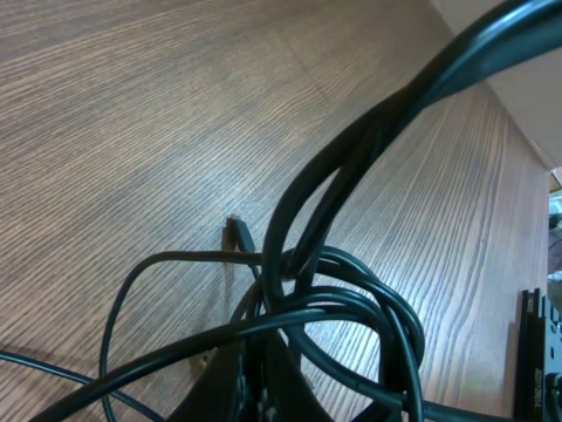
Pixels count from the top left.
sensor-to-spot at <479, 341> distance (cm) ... 40.5
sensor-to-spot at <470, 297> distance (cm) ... 42.5
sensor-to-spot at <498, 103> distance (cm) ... 73.8
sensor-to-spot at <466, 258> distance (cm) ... 45.0
